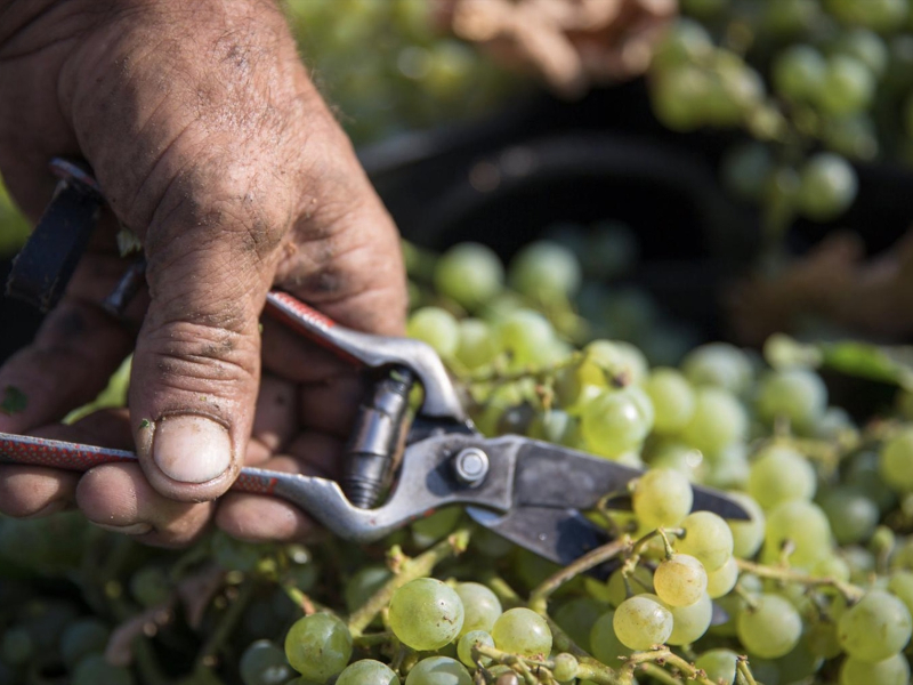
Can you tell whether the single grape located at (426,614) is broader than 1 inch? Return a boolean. False
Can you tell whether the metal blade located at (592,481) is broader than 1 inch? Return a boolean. False
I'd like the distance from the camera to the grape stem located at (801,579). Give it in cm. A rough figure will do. About 29 centimetres.
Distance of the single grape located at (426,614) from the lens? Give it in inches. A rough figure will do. About 10 inches.
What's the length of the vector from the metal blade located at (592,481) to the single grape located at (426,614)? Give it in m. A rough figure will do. About 0.05 metres.
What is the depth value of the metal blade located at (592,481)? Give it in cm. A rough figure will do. About 30 centimetres.
